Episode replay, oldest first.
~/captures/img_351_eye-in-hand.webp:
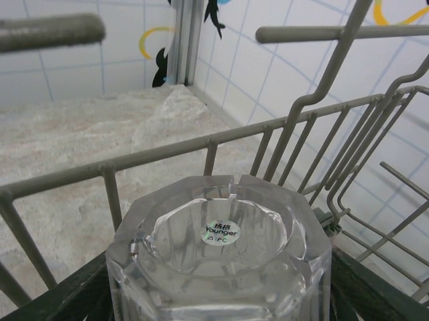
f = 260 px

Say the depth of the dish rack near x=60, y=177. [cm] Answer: about 7.7 centimetres
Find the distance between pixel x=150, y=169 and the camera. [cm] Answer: about 31.1 centimetres
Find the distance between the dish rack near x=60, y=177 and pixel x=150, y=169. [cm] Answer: about 23.6 centimetres
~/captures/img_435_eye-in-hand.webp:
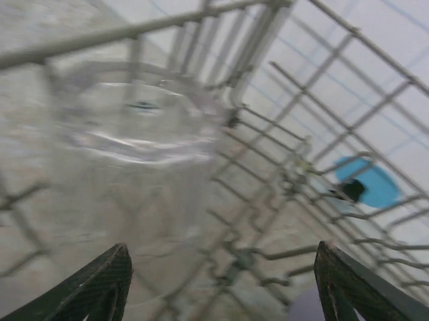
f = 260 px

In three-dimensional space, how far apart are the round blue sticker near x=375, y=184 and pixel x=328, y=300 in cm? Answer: about 29.9 centimetres
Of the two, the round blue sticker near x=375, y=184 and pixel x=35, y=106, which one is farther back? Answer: the round blue sticker near x=375, y=184
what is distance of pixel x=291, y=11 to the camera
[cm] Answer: about 28.0 centimetres
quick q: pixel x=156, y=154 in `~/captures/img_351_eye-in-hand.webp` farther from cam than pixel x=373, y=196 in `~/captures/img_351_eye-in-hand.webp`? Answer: no
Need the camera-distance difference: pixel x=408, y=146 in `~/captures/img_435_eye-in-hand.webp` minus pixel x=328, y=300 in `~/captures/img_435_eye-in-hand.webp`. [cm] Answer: about 20.5 centimetres
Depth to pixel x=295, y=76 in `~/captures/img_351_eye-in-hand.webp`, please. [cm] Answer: about 33.7 centimetres
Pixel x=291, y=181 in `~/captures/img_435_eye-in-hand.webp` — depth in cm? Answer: about 32.0 centimetres
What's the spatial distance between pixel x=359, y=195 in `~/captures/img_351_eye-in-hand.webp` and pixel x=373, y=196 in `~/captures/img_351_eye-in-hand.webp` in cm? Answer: about 1.6 centimetres
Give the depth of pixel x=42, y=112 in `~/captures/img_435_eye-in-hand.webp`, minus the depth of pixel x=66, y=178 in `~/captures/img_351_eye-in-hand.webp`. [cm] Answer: 17.5 centimetres
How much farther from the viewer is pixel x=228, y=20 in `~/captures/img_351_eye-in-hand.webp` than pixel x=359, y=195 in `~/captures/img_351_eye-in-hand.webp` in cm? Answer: about 9.9 centimetres
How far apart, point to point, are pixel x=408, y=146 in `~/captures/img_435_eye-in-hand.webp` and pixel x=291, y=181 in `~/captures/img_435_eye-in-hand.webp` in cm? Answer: about 13.2 centimetres
